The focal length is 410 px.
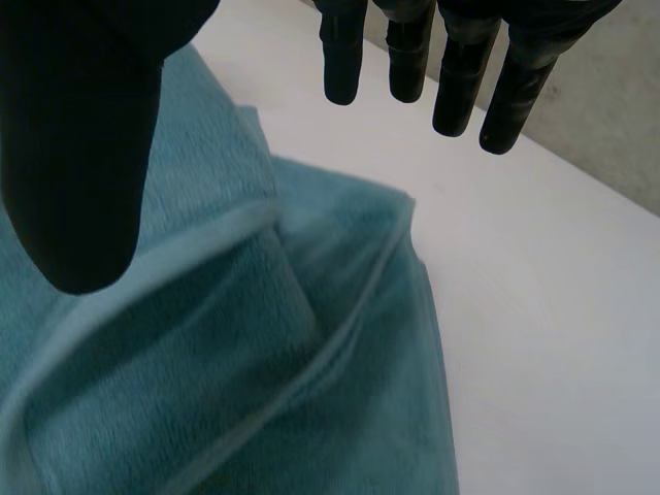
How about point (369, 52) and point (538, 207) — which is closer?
point (538, 207)

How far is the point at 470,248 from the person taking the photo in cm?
34.9

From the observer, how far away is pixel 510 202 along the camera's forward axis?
0.441 m

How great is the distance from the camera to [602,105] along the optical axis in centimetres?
58.5

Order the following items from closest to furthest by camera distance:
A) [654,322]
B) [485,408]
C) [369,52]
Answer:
[485,408], [654,322], [369,52]

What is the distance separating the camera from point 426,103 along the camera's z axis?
22.74 inches

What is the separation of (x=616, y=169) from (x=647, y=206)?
71 mm

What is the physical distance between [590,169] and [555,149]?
0.060m

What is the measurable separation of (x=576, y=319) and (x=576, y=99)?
1.389 ft

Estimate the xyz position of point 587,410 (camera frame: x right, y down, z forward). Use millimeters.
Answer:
(177, 113, 273)

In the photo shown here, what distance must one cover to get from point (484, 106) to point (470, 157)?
23.2 centimetres

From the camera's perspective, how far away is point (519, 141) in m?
0.619

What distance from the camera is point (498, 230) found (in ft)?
1.256

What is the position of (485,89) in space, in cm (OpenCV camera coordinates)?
(26.1, -25.5, 66.4)

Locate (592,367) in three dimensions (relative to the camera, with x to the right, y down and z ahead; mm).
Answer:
(197, 91, 298)

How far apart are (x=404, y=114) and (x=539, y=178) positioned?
19.9 cm

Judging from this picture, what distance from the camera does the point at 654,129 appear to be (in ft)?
1.849

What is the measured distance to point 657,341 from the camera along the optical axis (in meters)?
0.344

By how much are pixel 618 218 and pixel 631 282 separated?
0.549 feet

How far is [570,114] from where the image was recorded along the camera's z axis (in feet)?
2.009

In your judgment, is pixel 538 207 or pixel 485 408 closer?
pixel 485 408

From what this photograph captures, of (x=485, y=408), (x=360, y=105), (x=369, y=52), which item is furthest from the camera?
(x=369, y=52)

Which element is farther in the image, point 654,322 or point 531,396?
point 654,322
